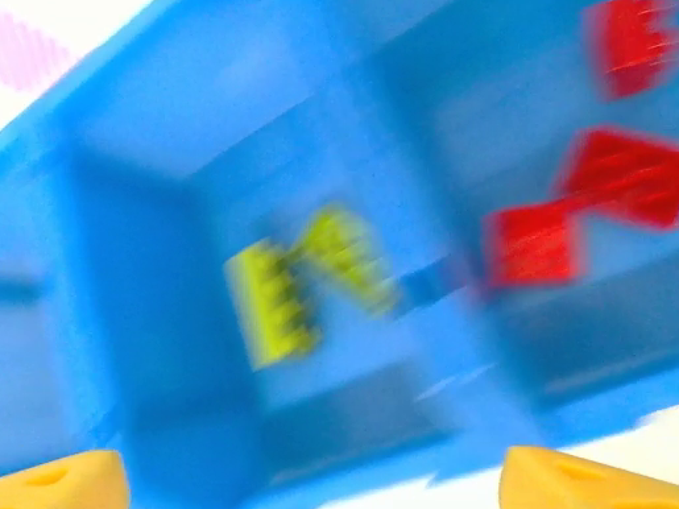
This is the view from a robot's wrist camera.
So which is further, point (x=617, y=277) or point (x=208, y=174)? Reply in plain English.
In terms of distance to the camera, between point (x=617, y=277) and point (x=208, y=174) the larger belongs to point (x=208, y=174).

Which one is less deep in the scene, point (x=530, y=301) or point (x=1, y=257)? Reply in plain English.
Of point (x=530, y=301) and point (x=1, y=257), the lower depth value goes to point (x=530, y=301).

Find any bin. Give the pixel, then the depth in centimeters.
(x=152, y=359), 25.0cm

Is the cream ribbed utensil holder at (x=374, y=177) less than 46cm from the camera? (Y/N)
I can't see the cream ribbed utensil holder here.

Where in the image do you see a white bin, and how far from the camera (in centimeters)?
I can't tell, because I don't see any white bin.

